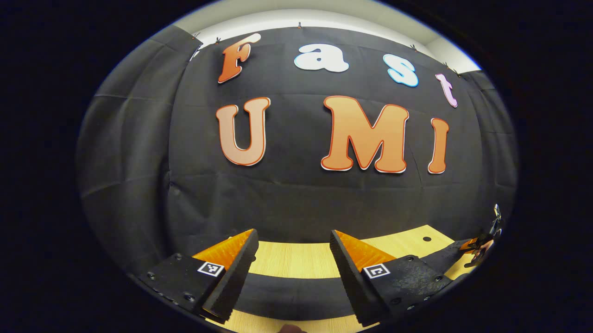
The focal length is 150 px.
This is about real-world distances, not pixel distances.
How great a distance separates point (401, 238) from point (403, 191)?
296mm

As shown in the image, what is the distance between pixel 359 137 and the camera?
1.634 ft

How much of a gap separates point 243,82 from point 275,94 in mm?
187

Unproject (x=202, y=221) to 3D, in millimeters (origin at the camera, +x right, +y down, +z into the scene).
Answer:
(-492, 303, 617)

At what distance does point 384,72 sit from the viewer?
0.419 metres

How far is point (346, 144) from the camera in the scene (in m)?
0.510

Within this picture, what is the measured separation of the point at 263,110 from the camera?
522 millimetres

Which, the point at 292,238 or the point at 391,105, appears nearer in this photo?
the point at 391,105

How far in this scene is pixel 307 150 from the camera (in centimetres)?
53.3

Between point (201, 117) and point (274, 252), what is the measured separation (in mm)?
781

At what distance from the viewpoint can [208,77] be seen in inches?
20.00

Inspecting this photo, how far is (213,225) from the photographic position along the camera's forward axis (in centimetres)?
63.5

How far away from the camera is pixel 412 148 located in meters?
0.483

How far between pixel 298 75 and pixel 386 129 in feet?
1.379

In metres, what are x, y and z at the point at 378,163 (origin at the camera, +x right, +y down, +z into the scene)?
(0.322, -0.028, 0.516)
